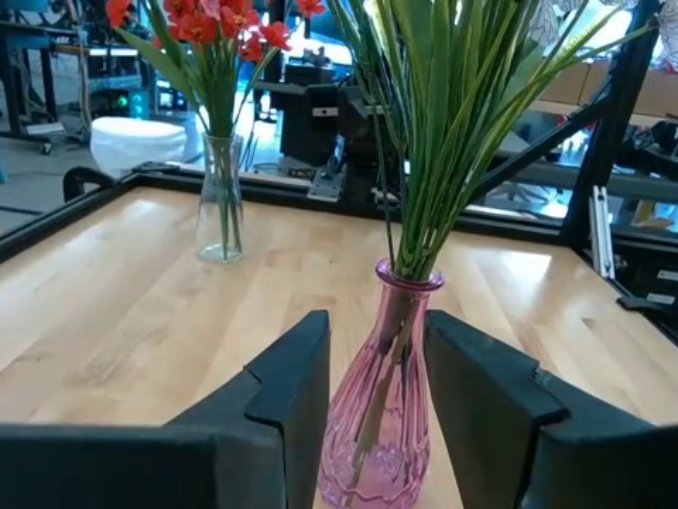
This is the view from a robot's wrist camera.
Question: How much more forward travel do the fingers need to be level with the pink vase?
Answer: Around 10.3 cm to go.

